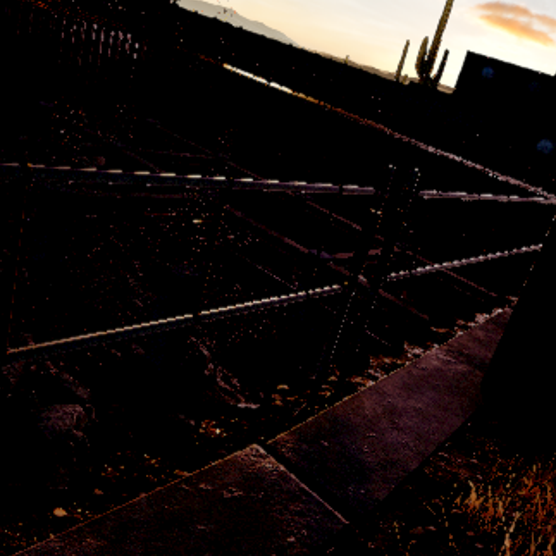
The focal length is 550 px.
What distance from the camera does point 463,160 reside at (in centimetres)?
2443

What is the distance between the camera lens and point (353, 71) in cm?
2856

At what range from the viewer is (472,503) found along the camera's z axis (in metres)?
2.59

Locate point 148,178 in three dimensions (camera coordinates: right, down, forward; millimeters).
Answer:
(-333, -279, 1629)

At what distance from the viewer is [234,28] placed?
111ft

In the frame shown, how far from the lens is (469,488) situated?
9.06 feet

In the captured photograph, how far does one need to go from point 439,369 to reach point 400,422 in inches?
36.1

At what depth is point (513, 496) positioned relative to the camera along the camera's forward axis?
278 centimetres

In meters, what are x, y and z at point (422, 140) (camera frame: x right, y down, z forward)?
(7.28, -6.87, 26.33)

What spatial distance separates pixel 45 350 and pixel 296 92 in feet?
103

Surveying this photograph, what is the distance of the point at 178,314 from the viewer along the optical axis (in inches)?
505

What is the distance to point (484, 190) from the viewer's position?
22029mm

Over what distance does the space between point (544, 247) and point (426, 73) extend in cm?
3825

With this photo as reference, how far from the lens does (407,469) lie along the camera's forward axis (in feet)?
9.01

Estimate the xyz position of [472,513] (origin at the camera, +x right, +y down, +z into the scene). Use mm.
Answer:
(958, 1144, 2534)

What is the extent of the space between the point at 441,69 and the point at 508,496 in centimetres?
3673
